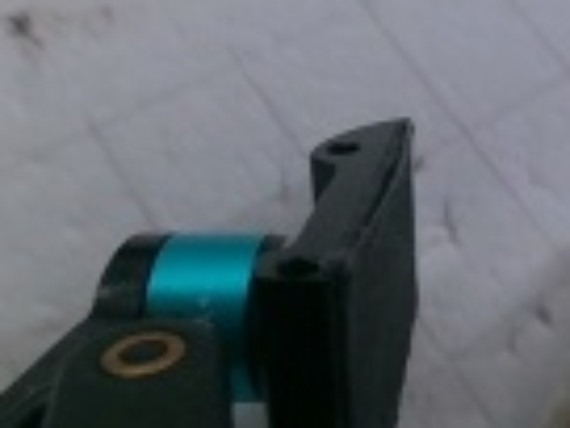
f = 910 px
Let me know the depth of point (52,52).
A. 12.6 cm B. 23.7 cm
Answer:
A
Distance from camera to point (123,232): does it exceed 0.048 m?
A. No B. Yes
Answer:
B
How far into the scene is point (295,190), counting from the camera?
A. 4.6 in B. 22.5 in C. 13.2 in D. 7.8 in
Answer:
A
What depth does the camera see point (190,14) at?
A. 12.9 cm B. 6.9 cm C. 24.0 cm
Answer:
A
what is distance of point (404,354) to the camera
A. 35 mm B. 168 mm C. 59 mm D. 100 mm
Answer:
D
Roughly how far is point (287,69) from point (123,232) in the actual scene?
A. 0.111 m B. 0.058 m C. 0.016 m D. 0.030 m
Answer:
D
